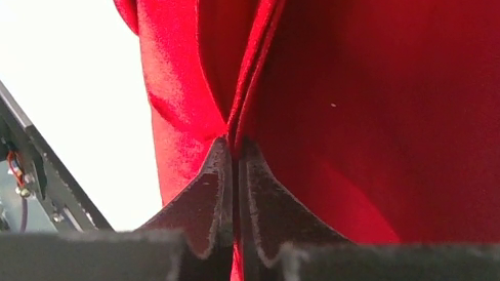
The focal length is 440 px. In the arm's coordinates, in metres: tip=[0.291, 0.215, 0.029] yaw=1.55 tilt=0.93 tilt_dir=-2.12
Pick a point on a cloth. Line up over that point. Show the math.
Cloth: at (383, 2)
Where the gripper would land: (260, 134)
Gap right in the picture ≈ 0.039 m
Gap up in the picture ≈ 0.055 m
Picture right, in the arm's axes = (cos(yaw), sin(yaw)) = (cos(1.55), sin(1.55)) = (0.021, 1.000)
Picture up, in the arm's axes = (-sin(yaw), cos(yaw)) = (-1.000, 0.021)
Move = gap right × picture right + gap up × picture up = 0.039 × (0.021, 1.000) + 0.055 × (-1.000, 0.021) = (-0.054, 0.040) m
Target = tip + move = (0.291, 0.215) + (-0.054, 0.040) = (0.237, 0.255) m
Distance to move = √((-0.054)² + 0.040²) = 0.067 m
Lined up before moving (within 0.02 m)? 0.067 ≥ 0.02, so no
